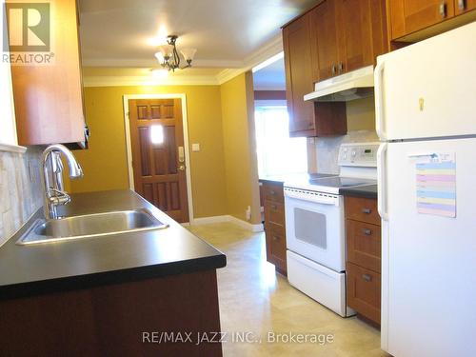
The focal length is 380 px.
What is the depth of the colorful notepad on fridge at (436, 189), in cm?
160.8
